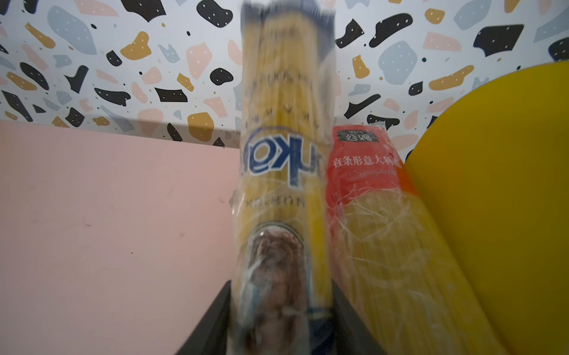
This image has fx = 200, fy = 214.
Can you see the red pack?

yes

